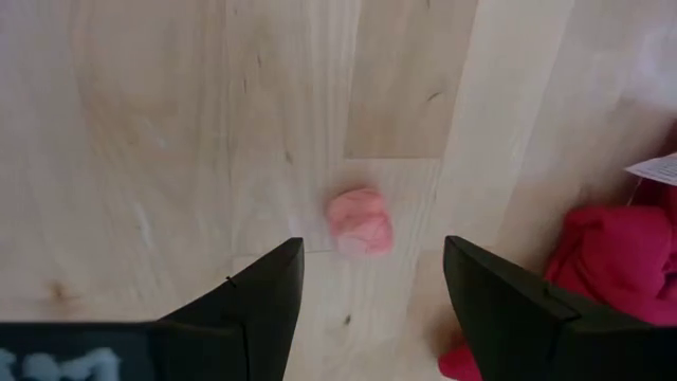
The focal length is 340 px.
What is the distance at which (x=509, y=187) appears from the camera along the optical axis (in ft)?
0.618

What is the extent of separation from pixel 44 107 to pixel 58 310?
93 mm

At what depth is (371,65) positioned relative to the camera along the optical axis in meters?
0.137

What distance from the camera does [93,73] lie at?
0.116 meters

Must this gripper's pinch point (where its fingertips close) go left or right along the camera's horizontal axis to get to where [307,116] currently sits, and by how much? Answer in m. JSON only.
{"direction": "left", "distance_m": 0.024}

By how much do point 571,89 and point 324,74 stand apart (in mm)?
127

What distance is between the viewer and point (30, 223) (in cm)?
13.2

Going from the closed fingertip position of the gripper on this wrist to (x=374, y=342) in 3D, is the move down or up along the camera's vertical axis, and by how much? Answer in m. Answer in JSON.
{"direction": "down", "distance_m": 0.077}

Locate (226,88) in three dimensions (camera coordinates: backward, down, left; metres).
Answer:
(-0.129, -0.039, 0.043)

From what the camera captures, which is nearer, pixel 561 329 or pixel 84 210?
pixel 561 329

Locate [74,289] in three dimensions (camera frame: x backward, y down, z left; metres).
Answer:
(-0.149, 0.043, 0.117)

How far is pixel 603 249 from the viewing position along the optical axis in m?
0.172

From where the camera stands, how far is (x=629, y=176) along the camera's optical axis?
208mm

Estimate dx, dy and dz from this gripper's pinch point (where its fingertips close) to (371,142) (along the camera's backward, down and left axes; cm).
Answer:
(-4.5, -4.1, -0.4)

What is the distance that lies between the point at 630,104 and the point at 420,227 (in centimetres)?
13.2

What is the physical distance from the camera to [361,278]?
0.624ft

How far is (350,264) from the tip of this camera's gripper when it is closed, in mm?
78

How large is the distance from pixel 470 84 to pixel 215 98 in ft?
0.359

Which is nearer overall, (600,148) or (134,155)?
(134,155)

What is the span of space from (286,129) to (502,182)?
0.121 metres

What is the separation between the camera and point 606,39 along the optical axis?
0.162 m

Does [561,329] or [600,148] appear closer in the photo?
[561,329]

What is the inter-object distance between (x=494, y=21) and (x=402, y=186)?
8.2 cm

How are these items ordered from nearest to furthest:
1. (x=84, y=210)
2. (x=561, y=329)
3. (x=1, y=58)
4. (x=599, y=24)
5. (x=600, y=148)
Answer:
(x=561, y=329)
(x=1, y=58)
(x=84, y=210)
(x=599, y=24)
(x=600, y=148)

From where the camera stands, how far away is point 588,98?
0.175 m

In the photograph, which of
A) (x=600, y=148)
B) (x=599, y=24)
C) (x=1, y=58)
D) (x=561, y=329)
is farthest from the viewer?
(x=600, y=148)

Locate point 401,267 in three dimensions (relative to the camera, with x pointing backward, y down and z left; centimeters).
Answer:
(-19.4, 4.2, -3.5)
